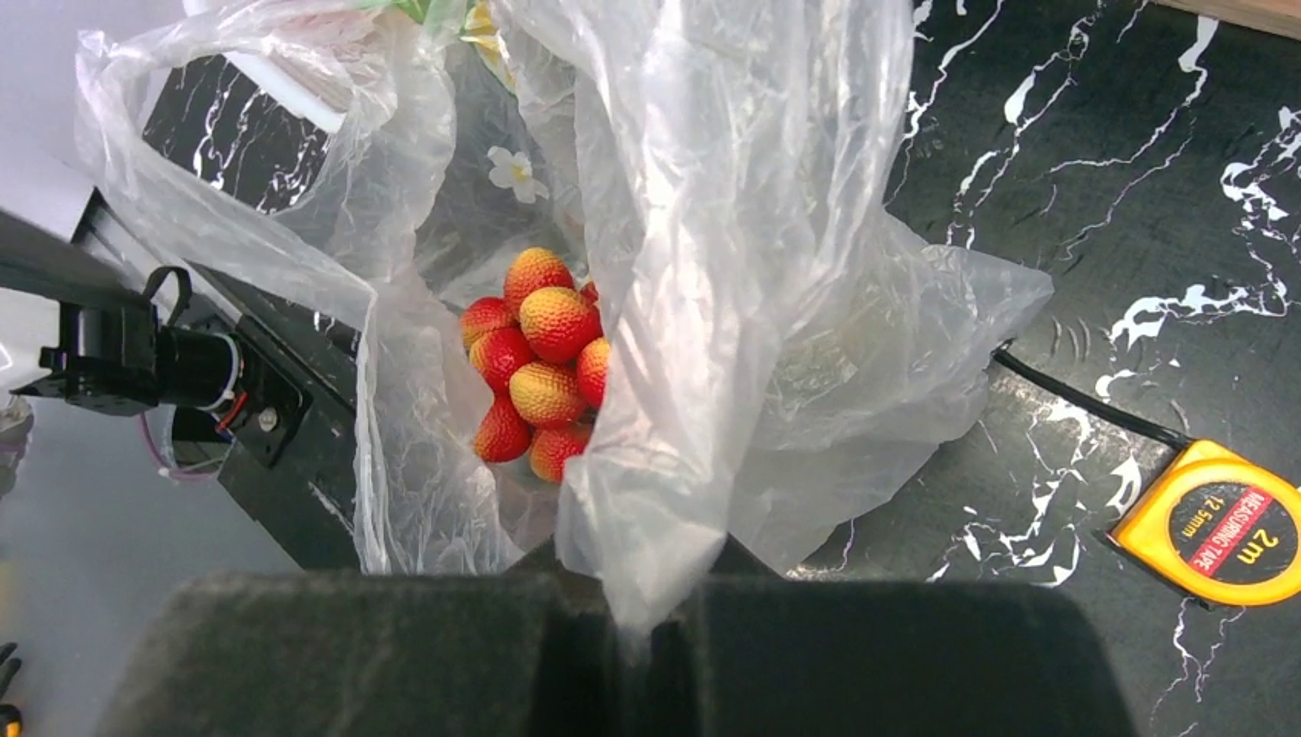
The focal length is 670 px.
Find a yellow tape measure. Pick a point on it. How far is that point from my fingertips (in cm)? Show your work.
Where the fingertips would meet: at (643, 461), depth: about 14.9 cm
Yellow tape measure: at (1208, 528), depth: about 26.5 cm
Forward = object depth - fingertip depth = 26.5 - 14.9 = 11.6 cm
Right of the fingertips: about 22.6 cm
Down from the fingertips: about 4.3 cm
Straight-line distance = sqrt(forward^2 + right^2 + down^2) = sqrt(11.6^2 + 22.6^2 + 4.3^2) = 25.8 cm
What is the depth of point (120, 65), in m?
0.236
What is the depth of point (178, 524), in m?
0.574
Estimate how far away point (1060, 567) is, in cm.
30.1
